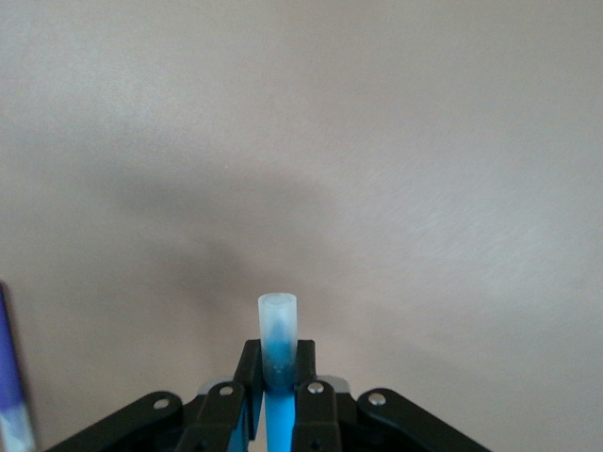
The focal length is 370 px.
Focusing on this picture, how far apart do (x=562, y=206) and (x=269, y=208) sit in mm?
200

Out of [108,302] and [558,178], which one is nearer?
[558,178]

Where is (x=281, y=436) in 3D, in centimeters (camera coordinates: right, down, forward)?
(-0.9, 8.8, 15.2)

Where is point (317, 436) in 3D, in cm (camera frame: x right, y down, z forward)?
(0.3, 5.1, 8.8)

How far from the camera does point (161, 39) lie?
0.820 feet

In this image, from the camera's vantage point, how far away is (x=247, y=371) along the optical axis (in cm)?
13.2

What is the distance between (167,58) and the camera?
0.823 feet

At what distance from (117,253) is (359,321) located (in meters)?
0.181

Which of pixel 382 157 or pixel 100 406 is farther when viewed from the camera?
pixel 100 406

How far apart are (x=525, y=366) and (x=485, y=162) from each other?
5.78 inches

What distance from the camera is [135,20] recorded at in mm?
250

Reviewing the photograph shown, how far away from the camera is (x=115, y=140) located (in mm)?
257

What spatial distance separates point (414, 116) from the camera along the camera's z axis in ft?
0.807

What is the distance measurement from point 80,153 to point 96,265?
81 millimetres

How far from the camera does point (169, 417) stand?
10.5cm

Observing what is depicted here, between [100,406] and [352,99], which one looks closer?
[352,99]

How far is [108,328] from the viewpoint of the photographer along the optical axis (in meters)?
0.267

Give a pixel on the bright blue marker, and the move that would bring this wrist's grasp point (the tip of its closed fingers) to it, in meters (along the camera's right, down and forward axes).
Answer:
[278, 329], offset (0.001, -0.019, -0.019)
